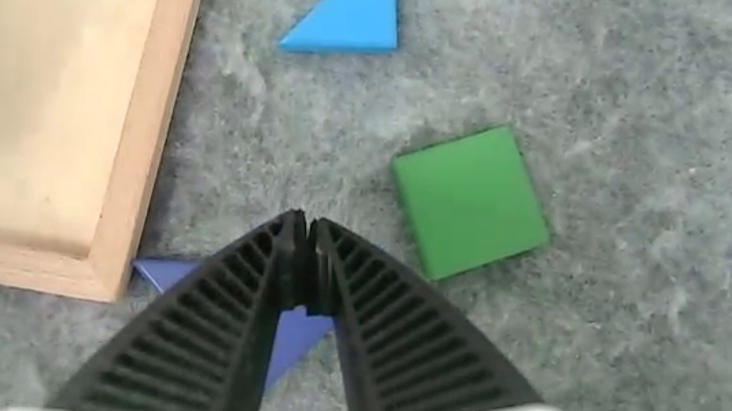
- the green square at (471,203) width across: 0.036 metres
